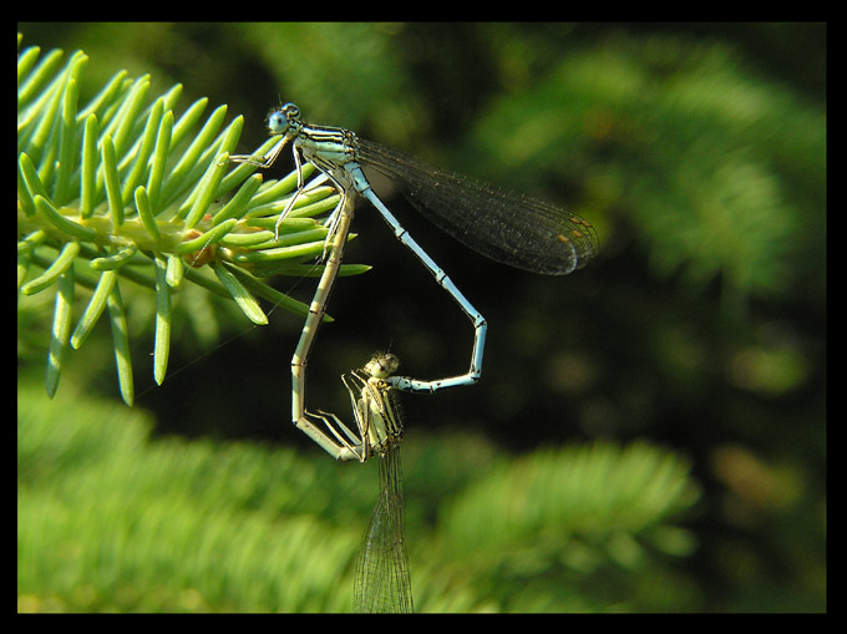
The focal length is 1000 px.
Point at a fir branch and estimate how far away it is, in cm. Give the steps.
Position in the image: (145, 206)
Edge pixels: (18, 138), (307, 305)
Span in the image = √((307 - 18)² + (305 - 138)²) = 334 px
True span ≈ 3.0 cm
Depth = focal length · true span / span in the image = 1000 · 3.0 / 334 = 9.0 cm
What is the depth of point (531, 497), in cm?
12.4
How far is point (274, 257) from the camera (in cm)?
8.6
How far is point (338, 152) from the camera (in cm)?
10.8
